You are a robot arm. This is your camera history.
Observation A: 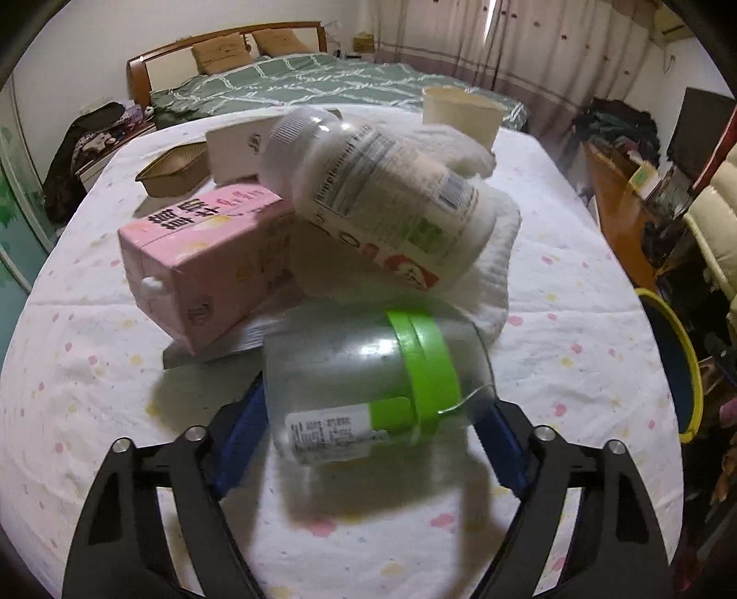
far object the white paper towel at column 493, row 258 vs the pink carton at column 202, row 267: the white paper towel
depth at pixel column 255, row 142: 0.11 m
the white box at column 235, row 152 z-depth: 0.11 m
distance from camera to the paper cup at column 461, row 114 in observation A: 0.15 m
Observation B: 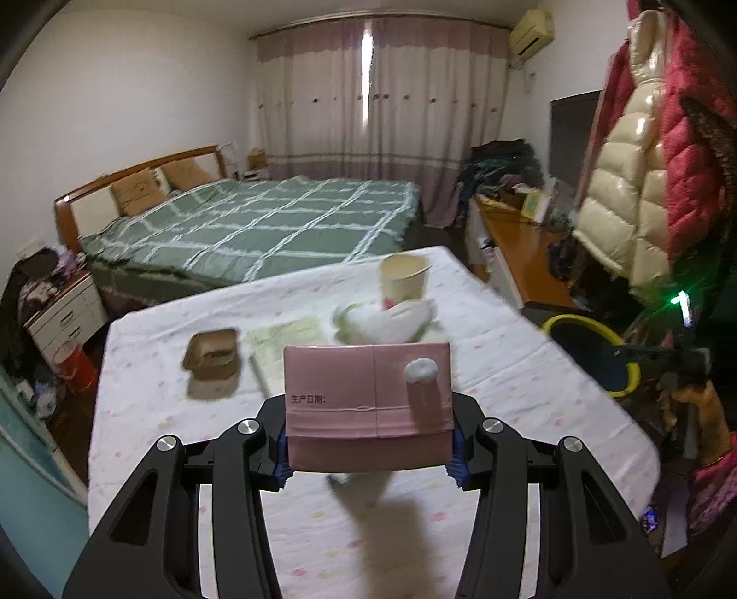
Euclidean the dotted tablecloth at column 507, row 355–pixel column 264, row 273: 0.80 m
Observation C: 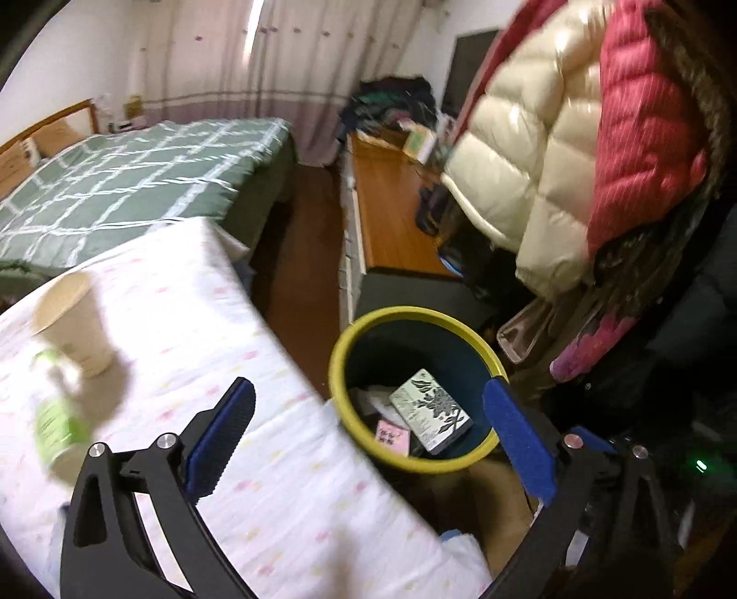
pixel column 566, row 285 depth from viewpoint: 0.33 m
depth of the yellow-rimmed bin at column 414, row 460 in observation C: 0.25 m
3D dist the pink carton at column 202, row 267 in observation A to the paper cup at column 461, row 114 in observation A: 0.17 m
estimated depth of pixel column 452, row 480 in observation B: 0.20 m
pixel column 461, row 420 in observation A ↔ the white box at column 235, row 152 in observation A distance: 0.14 m
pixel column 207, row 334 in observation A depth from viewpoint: 0.09 m
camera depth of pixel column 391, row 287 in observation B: 0.34 m
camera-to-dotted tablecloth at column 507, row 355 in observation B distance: 0.33 m
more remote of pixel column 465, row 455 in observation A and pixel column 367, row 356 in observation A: pixel column 465, row 455 in observation A
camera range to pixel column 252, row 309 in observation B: 0.40 m
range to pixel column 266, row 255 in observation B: 1.00 m
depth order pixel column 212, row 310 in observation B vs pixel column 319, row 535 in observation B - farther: pixel column 212, row 310 in observation B
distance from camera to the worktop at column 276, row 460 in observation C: 0.19 m
